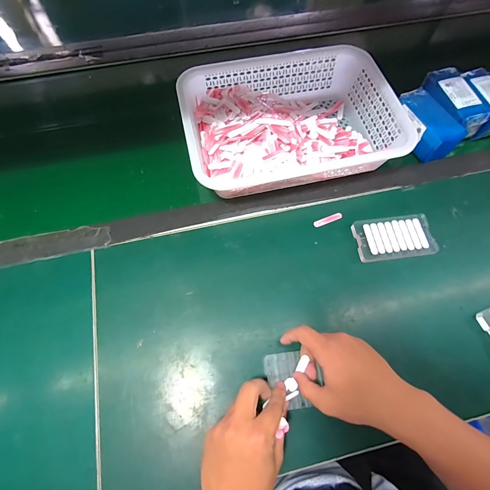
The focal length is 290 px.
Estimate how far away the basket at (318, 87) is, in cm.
51.7
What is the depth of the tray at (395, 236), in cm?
46.3
